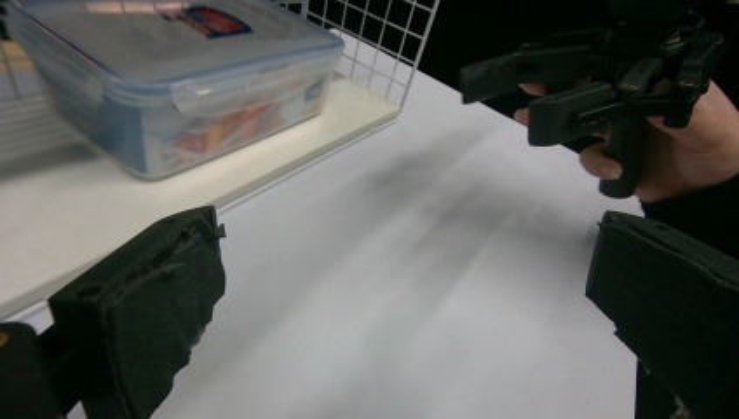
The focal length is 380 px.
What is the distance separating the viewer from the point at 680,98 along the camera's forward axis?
0.585ft

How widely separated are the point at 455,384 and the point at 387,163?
0.674 feet

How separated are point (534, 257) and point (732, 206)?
12.9 cm

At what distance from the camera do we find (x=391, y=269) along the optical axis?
0.841 ft

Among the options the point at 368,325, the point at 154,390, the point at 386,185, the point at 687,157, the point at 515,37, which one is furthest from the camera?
the point at 515,37

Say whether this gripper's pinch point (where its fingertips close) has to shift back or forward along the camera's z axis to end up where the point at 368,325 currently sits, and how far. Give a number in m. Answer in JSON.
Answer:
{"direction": "forward", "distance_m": 0.105}

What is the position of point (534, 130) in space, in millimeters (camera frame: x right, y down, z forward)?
(81, -39, 187)

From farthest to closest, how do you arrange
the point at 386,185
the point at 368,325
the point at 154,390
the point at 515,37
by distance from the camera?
1. the point at 515,37
2. the point at 386,185
3. the point at 368,325
4. the point at 154,390

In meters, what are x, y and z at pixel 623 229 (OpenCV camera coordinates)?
(0.052, 0.004, 0.077)

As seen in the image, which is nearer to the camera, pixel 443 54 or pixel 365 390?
pixel 365 390

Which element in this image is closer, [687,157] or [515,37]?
[687,157]

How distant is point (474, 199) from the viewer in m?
0.346

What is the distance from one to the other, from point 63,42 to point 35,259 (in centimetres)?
11.5

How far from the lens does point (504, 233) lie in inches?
12.61

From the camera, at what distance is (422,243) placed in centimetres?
28.3

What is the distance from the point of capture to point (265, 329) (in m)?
0.200

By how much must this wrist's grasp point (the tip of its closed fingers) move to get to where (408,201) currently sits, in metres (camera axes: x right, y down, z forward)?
(0.023, -0.014, 0.205)

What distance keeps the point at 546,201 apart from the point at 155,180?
343 millimetres

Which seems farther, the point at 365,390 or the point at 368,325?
the point at 368,325

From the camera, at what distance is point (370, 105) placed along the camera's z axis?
40.2 centimetres

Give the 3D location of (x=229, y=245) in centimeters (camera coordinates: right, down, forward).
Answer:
(-8.7, 2.2, 23.5)

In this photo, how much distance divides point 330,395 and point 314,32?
268 millimetres

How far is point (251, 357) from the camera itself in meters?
0.187

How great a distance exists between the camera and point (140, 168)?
0.228 meters

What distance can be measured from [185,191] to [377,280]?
0.135 m

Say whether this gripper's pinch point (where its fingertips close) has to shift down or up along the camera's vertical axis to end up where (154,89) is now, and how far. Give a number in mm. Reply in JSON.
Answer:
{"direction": "up", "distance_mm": 70}

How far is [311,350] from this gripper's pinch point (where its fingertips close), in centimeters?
11.5
